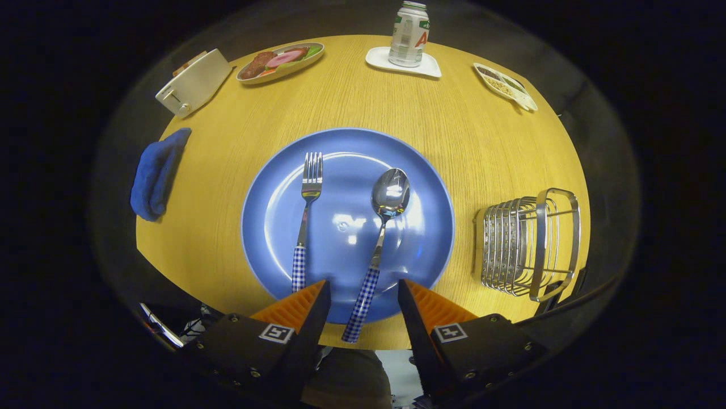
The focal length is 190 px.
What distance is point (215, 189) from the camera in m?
0.194

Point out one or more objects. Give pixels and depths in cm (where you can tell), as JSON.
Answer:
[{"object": "wire cutlery holder", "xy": [527, 244]}, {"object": "blue plate", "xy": [422, 170], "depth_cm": 17.3}, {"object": "wooden table", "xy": [351, 96], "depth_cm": 21.7}]

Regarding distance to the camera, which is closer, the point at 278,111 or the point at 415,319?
the point at 415,319

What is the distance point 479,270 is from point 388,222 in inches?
4.81

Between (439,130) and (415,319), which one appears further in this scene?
(439,130)

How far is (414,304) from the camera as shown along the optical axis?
0.104m

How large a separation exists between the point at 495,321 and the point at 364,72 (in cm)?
37.9

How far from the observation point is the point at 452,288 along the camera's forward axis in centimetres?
17.3

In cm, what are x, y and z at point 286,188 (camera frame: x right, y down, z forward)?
(-8.5, -2.9, 18.3)

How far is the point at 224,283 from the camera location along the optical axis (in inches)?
6.72

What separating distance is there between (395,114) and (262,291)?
298mm

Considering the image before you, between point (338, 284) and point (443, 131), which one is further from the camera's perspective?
point (443, 131)

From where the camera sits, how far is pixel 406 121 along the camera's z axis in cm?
21.0

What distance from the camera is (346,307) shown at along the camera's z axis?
0.156 m

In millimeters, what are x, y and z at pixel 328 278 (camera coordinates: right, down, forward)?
(-38, 74, 168)

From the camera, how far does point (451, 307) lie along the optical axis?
0.093m

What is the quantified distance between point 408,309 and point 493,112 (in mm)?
344

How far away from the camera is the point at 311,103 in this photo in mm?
215
